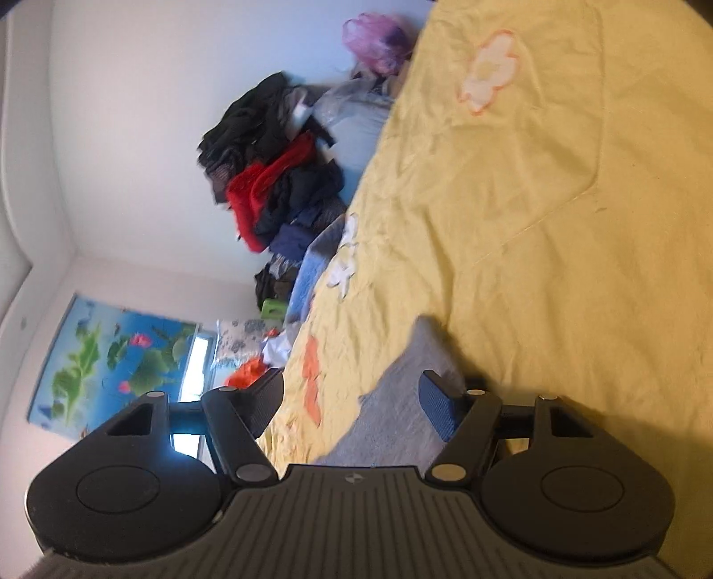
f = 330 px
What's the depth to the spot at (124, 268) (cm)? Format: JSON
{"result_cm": 262.9}

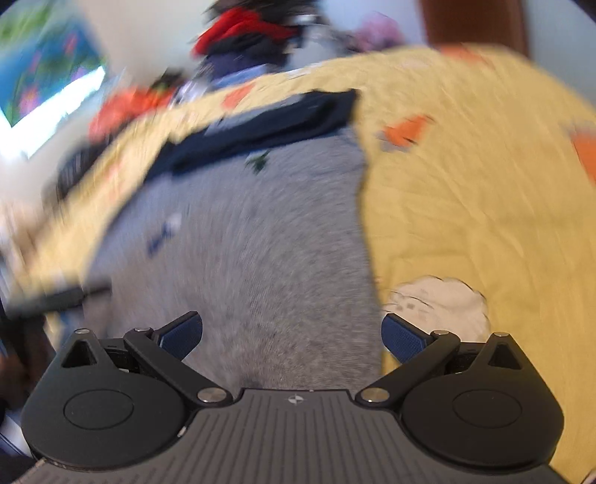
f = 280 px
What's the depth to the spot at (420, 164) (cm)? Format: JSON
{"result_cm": 25.6}

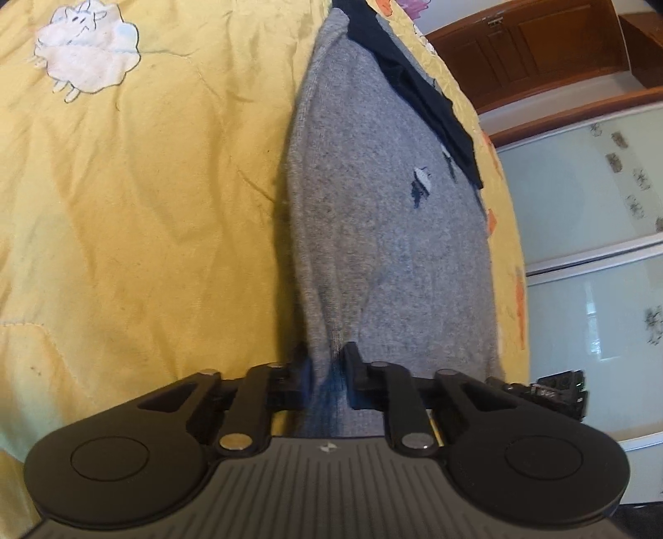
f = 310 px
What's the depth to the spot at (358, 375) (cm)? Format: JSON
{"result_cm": 10.6}

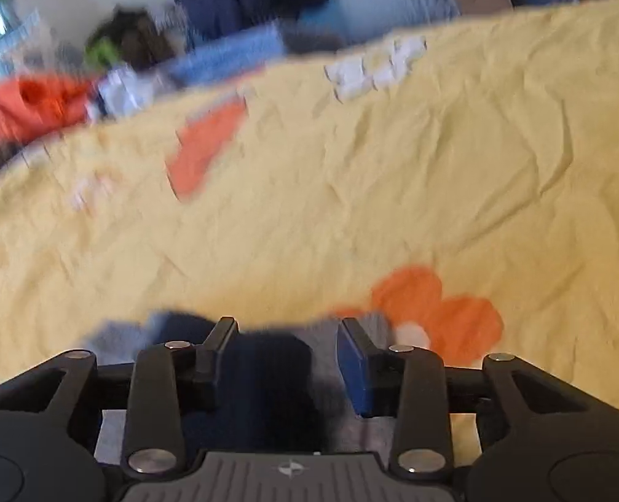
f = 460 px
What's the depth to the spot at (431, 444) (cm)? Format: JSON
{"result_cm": 6.4}

